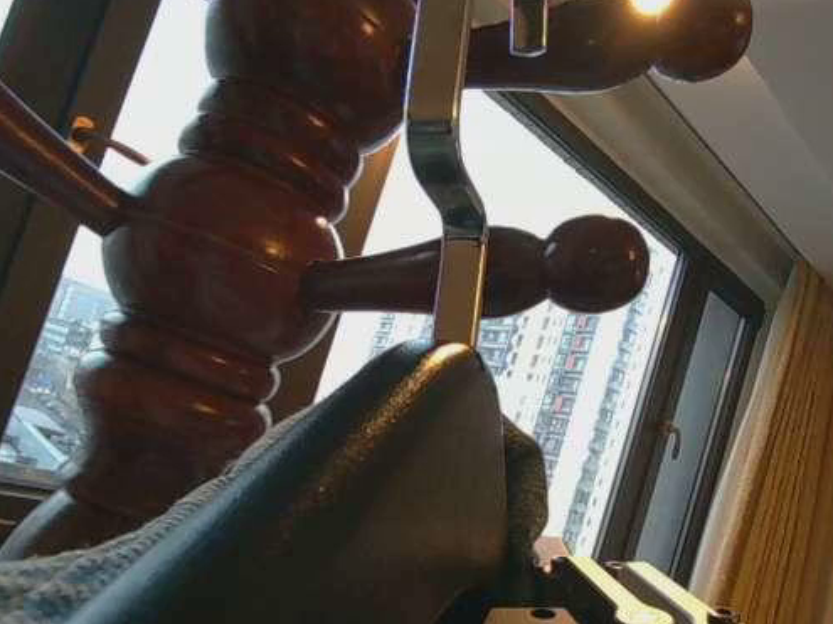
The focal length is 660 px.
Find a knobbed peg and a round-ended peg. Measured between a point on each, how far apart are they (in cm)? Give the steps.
Knobbed peg: at (591, 268), depth: about 18.3 cm
Round-ended peg: at (707, 26), depth: about 19.5 cm
Difference across the image: about 8.5 cm
Depth difference = 19.5 - 18.3 = 1.2 cm
Distance = sqrt(difference across the image^2 + depth difference^2) = sqrt(8.5^2 + 1.2^2) = 8.6 cm
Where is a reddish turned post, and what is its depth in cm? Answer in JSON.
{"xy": [221, 251], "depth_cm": 21.7}
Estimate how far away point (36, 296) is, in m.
1.112
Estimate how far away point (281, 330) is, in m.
0.232
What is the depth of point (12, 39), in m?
1.067
